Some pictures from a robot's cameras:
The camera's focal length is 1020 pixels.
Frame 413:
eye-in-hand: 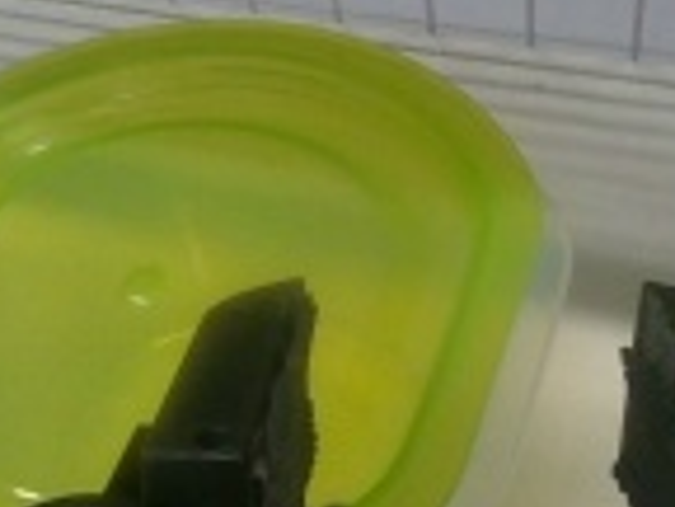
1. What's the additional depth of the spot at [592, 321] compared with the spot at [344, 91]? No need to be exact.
approx. 38 millimeters
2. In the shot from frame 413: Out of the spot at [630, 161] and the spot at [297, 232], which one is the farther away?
the spot at [630, 161]
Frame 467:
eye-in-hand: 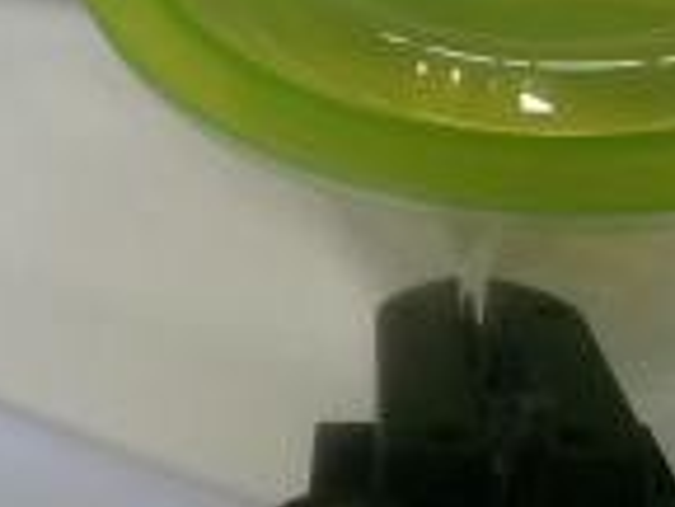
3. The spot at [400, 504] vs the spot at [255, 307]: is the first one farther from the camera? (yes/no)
no
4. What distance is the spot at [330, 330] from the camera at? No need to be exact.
approx. 149 millimeters
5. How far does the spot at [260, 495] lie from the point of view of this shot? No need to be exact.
approx. 136 millimeters
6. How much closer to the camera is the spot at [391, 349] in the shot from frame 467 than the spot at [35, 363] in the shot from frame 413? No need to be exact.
52 millimeters
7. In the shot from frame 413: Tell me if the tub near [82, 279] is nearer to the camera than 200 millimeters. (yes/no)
yes
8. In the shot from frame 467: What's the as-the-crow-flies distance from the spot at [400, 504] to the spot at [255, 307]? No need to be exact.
approx. 79 millimeters
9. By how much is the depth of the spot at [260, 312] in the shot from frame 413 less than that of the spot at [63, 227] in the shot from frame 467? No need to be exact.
74 millimeters
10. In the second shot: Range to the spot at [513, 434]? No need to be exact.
approx. 81 millimeters
